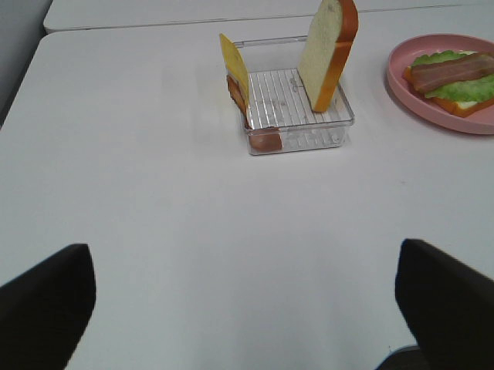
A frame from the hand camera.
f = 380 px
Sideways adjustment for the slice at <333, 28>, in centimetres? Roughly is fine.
right by 11 centimetres

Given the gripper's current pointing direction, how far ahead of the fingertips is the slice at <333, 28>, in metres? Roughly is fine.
0.39 metres

